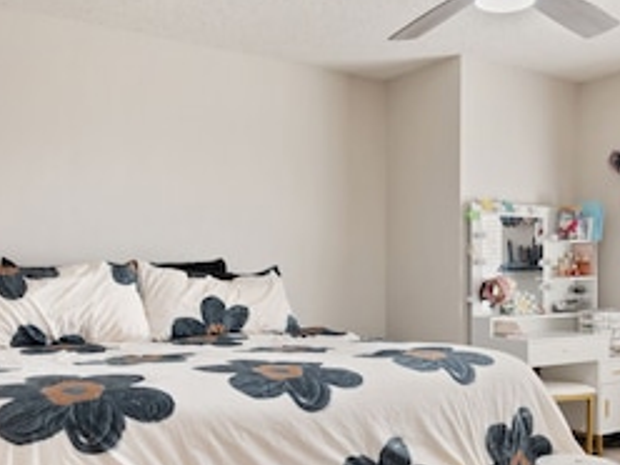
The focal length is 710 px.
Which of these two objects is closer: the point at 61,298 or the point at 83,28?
the point at 61,298

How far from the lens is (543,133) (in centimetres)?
465

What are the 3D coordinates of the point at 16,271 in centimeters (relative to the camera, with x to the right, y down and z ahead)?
(-130, 19, 324)

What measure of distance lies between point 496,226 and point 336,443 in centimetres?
272

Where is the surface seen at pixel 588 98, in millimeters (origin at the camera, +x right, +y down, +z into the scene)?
(1870, -876, 4781)

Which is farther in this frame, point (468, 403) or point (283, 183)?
point (283, 183)

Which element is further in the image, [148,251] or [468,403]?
[148,251]

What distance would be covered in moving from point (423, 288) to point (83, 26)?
2.43 m

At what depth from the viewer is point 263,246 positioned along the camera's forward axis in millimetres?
4360

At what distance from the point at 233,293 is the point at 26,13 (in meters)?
1.73

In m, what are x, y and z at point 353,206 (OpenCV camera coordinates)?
(0.30, -0.16, 4.71)

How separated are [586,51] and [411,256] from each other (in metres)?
1.58

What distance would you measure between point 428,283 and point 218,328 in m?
1.58

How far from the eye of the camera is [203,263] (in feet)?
12.8

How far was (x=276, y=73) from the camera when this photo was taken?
4.47 meters

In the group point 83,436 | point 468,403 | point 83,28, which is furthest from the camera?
point 83,28

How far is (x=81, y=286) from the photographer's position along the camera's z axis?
325cm

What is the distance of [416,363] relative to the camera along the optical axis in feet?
7.46

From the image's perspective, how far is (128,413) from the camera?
1.68m

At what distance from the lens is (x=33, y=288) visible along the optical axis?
10.3ft

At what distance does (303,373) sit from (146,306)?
155cm

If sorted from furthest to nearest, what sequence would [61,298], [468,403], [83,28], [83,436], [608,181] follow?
[608,181], [83,28], [61,298], [468,403], [83,436]

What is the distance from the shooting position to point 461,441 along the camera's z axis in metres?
2.18
